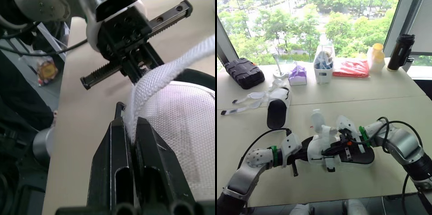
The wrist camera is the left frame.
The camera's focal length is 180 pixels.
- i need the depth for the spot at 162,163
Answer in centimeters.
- approx. 6.0 cm
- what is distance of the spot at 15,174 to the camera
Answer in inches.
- approx. 11.2 in
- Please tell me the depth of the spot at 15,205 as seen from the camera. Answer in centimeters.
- approx. 26.3 cm
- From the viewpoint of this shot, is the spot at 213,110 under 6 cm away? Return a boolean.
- false
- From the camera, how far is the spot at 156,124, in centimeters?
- approx. 10.3 cm
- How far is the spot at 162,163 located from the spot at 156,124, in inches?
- approx. 1.8 in
